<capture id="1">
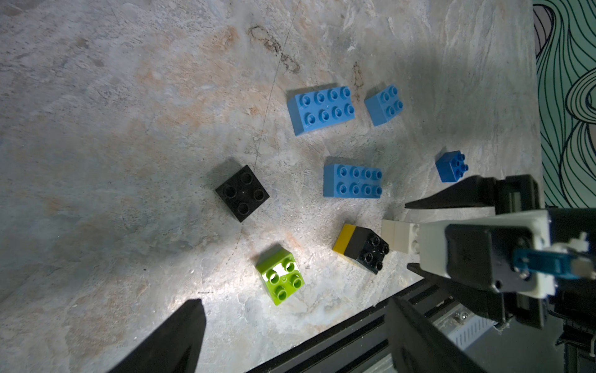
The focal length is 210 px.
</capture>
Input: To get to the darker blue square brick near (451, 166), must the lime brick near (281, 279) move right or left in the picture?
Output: right
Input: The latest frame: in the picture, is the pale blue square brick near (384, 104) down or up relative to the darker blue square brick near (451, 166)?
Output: up
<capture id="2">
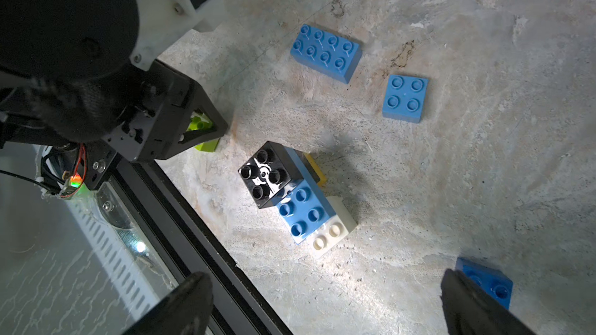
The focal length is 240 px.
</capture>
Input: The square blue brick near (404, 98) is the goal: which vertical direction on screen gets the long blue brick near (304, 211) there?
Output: up
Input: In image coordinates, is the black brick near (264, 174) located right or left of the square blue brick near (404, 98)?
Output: left
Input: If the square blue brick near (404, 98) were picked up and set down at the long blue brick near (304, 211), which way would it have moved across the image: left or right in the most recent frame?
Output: left
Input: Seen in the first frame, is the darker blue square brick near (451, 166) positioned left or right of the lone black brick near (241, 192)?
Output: right
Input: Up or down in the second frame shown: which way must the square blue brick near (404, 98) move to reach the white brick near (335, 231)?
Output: down
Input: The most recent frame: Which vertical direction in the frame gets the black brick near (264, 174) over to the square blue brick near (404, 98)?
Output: up
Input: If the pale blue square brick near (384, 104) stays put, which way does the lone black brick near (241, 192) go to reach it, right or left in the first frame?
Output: right
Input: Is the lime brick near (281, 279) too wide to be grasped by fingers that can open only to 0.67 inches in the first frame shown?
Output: yes
